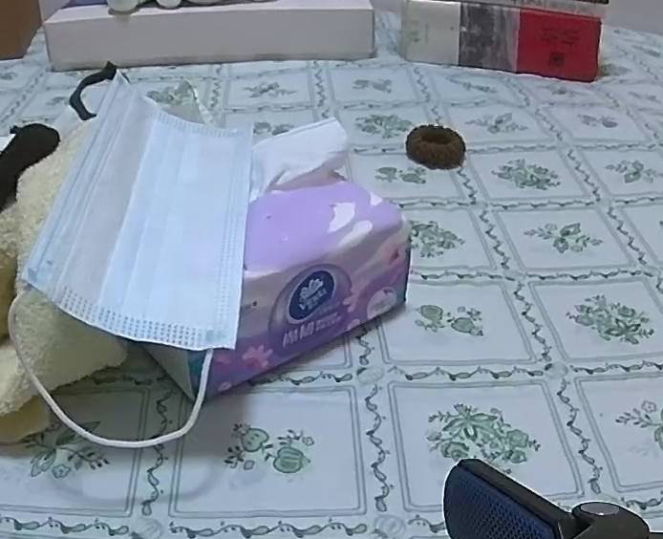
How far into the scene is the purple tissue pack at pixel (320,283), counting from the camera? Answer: 13.7 in.
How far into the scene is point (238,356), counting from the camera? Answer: 13.1 in.
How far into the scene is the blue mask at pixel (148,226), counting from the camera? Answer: 12.9 in.
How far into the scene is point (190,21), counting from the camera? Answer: 28.3 in.
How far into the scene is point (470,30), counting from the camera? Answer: 29.2 in.
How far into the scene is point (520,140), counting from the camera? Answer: 23.4 in.
